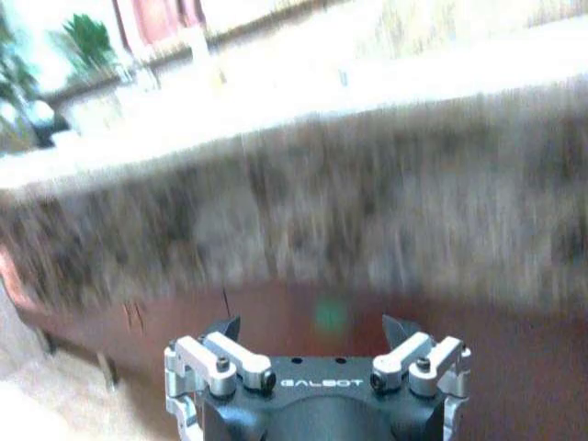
Find the depth of the point at (213, 86). (in mm) Answer: ~893 millimetres
